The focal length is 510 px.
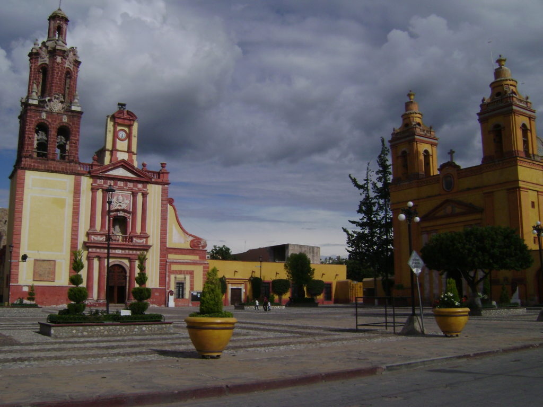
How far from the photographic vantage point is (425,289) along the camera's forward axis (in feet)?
154

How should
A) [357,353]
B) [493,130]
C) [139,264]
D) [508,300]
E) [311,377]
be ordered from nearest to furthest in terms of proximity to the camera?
[311,377] → [357,353] → [139,264] → [508,300] → [493,130]

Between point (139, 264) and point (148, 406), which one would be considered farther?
point (139, 264)

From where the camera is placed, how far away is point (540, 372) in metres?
9.12

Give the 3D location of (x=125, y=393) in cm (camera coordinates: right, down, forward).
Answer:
(-199, 259, 701)

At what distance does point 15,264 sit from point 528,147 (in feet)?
139

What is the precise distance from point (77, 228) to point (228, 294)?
18.0 metres

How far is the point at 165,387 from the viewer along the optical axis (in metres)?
7.51

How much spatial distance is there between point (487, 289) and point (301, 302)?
19.9 metres

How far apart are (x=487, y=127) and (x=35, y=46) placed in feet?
131

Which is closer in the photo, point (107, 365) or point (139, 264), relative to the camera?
point (107, 365)

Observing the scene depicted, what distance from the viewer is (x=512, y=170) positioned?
131 ft

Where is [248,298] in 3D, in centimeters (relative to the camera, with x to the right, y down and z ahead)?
(-253, 1038, 5644)

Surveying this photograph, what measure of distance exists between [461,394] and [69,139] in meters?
43.8

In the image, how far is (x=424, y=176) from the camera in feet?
163

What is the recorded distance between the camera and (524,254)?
3183 cm

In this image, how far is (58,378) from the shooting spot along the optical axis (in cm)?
818

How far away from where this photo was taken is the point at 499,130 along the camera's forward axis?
42.3m

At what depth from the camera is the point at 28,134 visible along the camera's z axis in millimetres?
42938

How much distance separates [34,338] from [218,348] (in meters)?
7.68

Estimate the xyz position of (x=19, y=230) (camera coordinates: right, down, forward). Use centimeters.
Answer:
(-2023, 215, 4128)

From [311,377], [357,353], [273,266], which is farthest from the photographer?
[273,266]

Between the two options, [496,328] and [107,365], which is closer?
[107,365]
